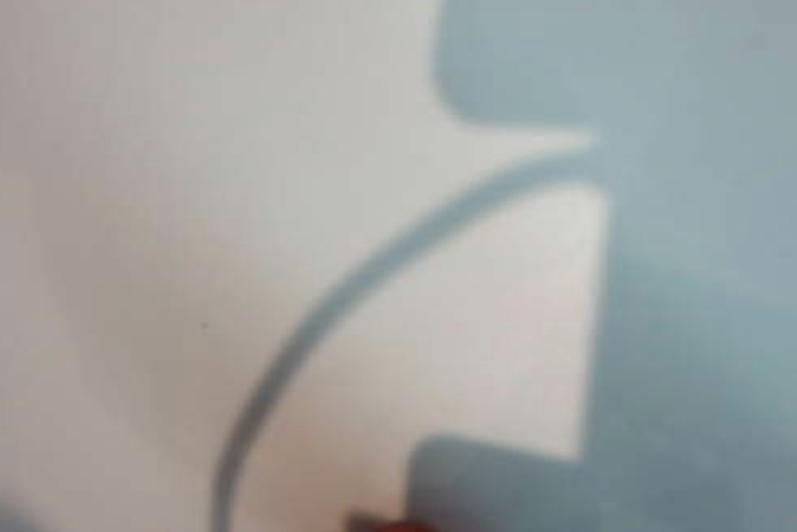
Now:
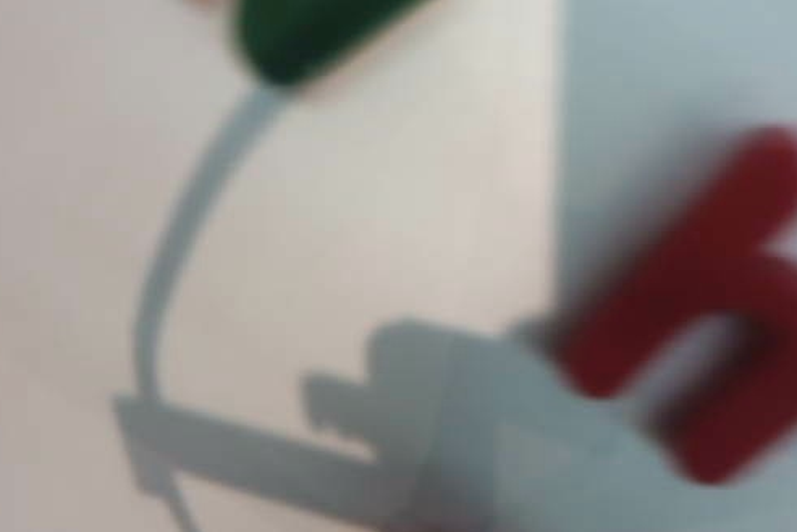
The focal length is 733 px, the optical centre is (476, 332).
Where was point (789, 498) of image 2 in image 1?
out of view
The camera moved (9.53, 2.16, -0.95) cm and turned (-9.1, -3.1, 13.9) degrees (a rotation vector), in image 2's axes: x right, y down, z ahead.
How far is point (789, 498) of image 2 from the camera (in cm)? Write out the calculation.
Match in image 1: out of view, so can't triangulate
Depth by eye ~ 7.6 cm
